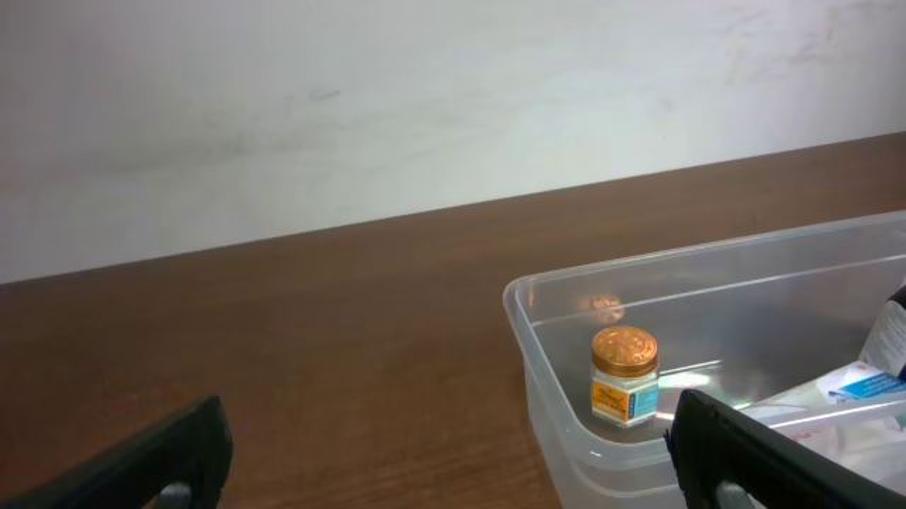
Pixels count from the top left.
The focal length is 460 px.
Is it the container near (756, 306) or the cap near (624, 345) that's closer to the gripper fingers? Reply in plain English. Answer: Of the container near (756, 306) and the cap near (624, 345), the manipulator's fingertips sit nearer to the cap.
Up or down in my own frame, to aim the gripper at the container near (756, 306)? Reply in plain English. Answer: To aim directly at the container near (756, 306), the end effector must shift, in its own frame, down.
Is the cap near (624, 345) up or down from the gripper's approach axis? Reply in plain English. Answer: For pointing at the cap near (624, 345), the required vertical shift in the gripper frame is down.
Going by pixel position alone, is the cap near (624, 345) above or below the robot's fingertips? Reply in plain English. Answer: In the photo, the cap near (624, 345) is above the robot's fingertips.
